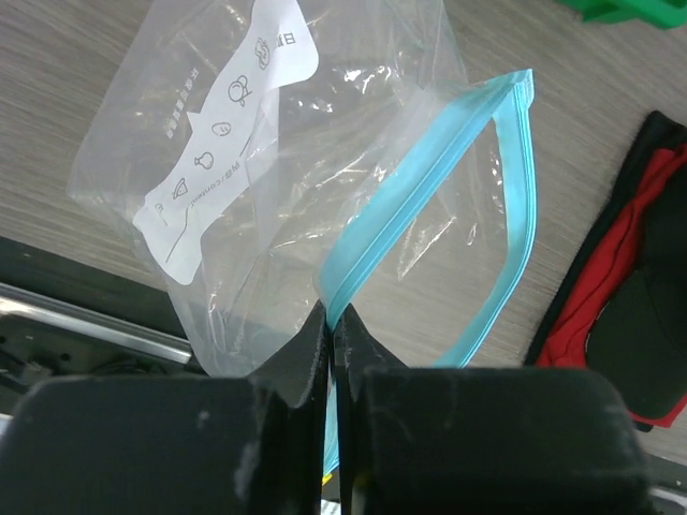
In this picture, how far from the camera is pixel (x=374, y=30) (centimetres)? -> Somewhere near 29.9 centimetres.
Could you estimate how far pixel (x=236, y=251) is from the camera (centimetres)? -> I'd say 31.7 centimetres.
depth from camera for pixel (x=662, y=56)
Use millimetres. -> 370 millimetres or so.
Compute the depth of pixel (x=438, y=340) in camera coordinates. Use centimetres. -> Pixel (x=438, y=340) sits about 38.9 centimetres away.
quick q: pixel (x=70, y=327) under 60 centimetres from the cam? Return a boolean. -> True
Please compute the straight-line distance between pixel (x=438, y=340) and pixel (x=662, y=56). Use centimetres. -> About 32.3 centimetres, straight-line.
